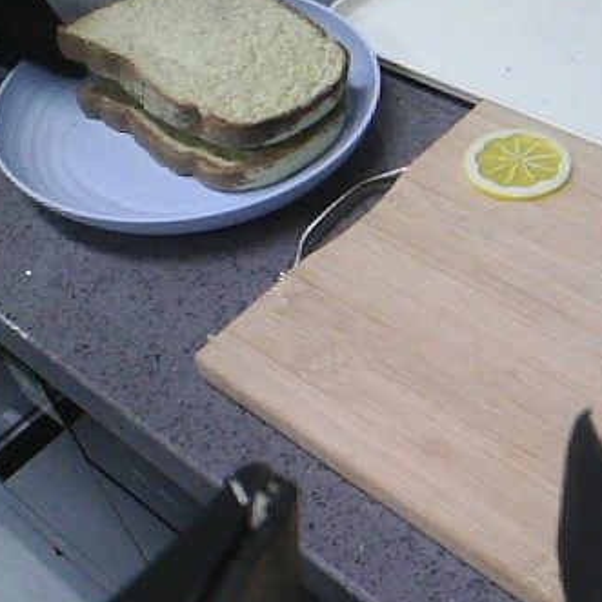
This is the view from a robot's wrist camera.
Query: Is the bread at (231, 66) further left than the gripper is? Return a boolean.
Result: True
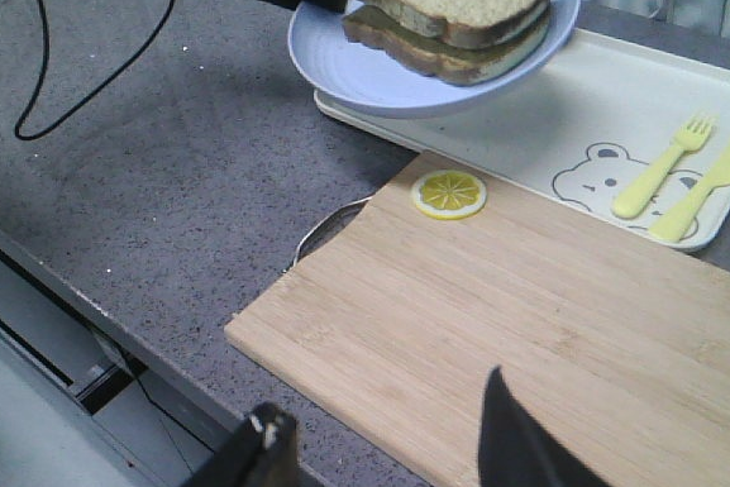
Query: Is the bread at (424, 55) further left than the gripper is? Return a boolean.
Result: False
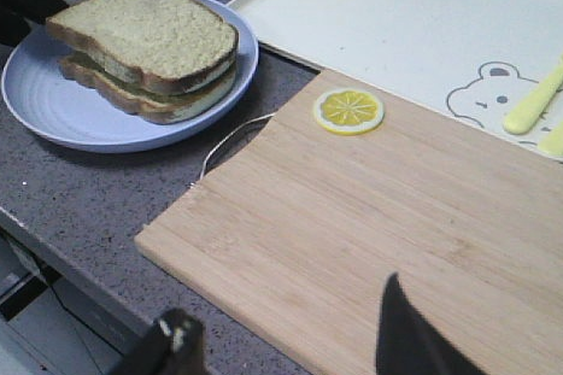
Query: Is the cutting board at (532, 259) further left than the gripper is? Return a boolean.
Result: False
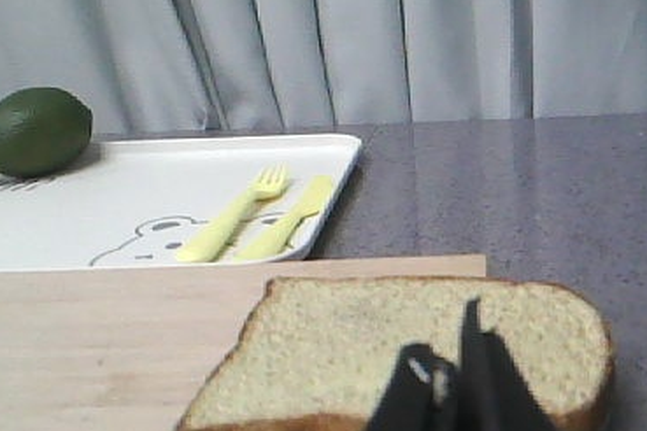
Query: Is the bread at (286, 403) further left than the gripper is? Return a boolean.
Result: True
